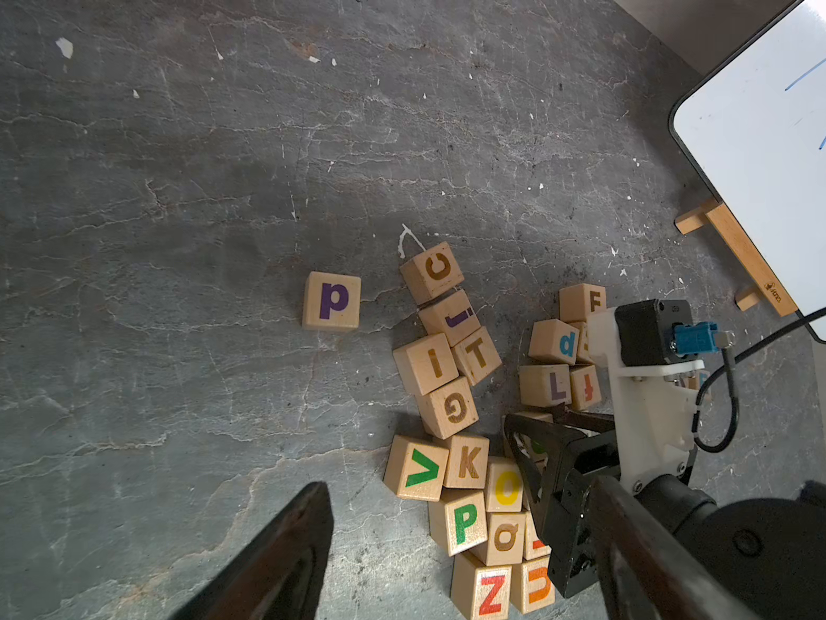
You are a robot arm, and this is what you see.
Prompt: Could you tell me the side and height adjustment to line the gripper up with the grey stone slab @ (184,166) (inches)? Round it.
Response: 6 left, then 2 up

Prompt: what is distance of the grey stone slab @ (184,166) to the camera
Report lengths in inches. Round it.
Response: 8

